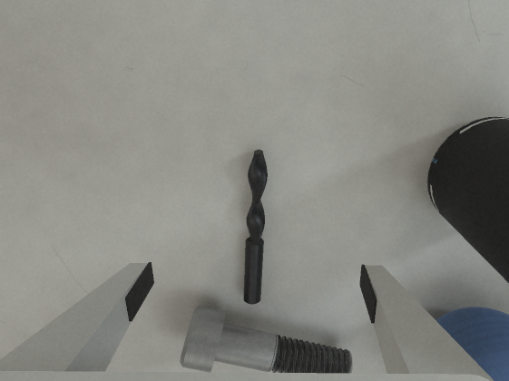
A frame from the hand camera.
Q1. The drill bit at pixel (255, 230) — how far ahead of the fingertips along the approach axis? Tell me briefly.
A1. 0.055 m or so.

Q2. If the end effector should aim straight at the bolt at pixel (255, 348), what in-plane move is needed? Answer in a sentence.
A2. Move the gripper 0.006 m to the left and 0.067 m down.

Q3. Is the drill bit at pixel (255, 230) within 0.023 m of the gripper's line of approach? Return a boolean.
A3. true

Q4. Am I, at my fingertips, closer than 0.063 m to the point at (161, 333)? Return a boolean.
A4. false

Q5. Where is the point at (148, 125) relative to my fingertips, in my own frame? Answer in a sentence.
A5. The point at (148, 125) is 0.052 m to the left, 0.040 m up and 0.060 m forward.

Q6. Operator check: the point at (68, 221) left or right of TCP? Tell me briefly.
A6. Left, as far as I can tell.

